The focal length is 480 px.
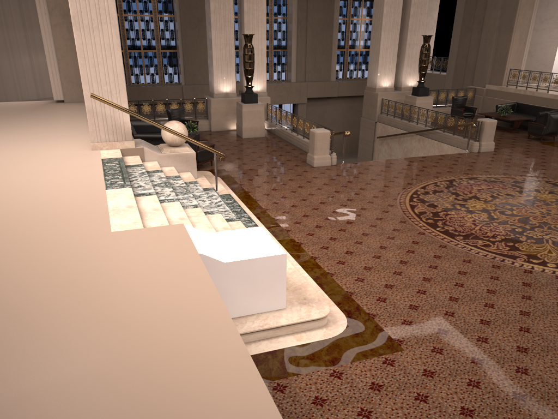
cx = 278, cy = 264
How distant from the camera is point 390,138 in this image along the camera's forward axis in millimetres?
16337

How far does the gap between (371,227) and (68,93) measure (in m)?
10.3

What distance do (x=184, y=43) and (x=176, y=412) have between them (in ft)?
67.2

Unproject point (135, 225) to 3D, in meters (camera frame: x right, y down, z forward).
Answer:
(-1.57, -0.44, 5.28)

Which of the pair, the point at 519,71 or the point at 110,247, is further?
the point at 519,71

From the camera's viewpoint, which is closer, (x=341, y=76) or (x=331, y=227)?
(x=331, y=227)

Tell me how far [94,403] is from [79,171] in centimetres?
533

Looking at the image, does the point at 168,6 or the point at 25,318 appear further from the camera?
the point at 168,6

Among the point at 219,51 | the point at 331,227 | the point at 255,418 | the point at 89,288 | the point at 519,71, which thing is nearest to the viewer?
the point at 255,418

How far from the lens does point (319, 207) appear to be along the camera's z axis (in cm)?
877

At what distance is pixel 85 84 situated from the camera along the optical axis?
8017 millimetres

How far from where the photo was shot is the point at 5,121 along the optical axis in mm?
10934

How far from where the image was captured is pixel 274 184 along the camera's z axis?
10.1 meters

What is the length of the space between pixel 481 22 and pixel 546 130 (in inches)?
268

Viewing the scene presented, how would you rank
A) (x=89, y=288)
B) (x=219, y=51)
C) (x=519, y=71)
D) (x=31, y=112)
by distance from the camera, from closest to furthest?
(x=89, y=288) → (x=31, y=112) → (x=219, y=51) → (x=519, y=71)

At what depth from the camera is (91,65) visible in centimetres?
792

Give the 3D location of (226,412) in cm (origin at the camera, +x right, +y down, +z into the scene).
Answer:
(-30, 84, 271)

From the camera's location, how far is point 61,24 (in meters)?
12.9

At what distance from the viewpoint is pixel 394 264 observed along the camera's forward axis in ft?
21.8

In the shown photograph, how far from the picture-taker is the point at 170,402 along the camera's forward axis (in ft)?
9.12

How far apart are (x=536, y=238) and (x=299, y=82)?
17.1 m

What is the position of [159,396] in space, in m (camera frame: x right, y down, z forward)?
(-0.70, 0.78, 2.83)

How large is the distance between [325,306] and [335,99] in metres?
20.6
